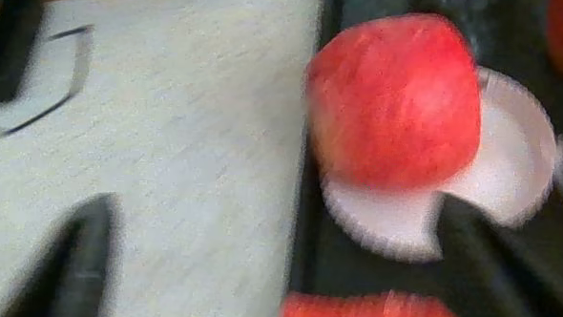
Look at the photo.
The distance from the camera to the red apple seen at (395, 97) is 24.2 centimetres.
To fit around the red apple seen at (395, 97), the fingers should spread 7.0 centimetres.
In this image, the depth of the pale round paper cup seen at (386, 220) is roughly 28.6 centimetres.
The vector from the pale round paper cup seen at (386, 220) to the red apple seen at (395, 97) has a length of 6.5 centimetres.
